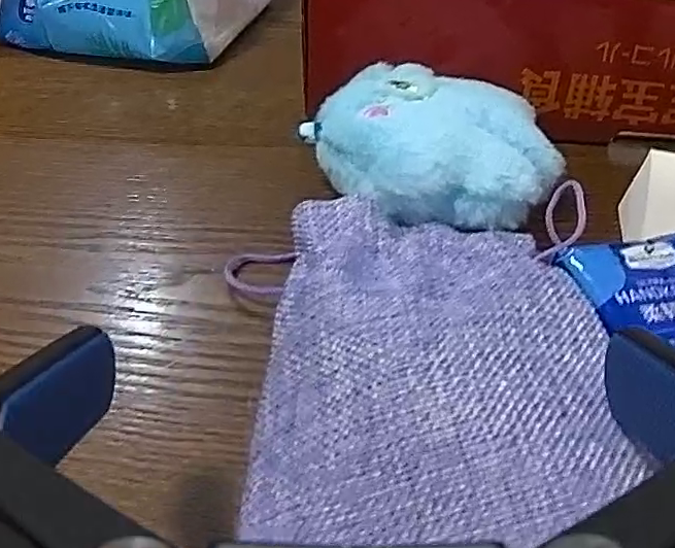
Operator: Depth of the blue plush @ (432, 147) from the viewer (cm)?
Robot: ~24.3 cm
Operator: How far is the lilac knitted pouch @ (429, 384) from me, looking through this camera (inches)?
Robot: ~6.9 in
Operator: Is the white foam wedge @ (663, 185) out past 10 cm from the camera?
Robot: Yes
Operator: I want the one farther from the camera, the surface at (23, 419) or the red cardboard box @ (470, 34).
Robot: The red cardboard box @ (470, 34)
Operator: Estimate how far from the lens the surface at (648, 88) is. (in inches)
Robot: ~11.5 in
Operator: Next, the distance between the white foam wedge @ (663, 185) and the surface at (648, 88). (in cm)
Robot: ~7.8 cm
